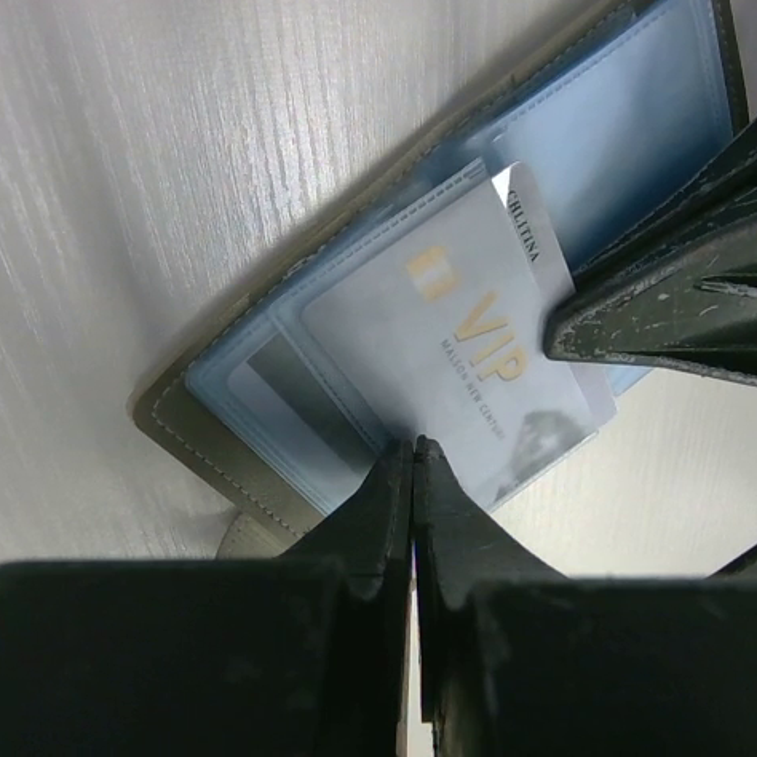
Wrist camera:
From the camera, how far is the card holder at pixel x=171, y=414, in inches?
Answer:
4.8 in
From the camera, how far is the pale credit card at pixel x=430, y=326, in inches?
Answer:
5.4 in
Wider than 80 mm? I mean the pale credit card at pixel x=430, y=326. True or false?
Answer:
false
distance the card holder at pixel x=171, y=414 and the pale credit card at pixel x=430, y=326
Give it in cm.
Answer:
5.6 cm
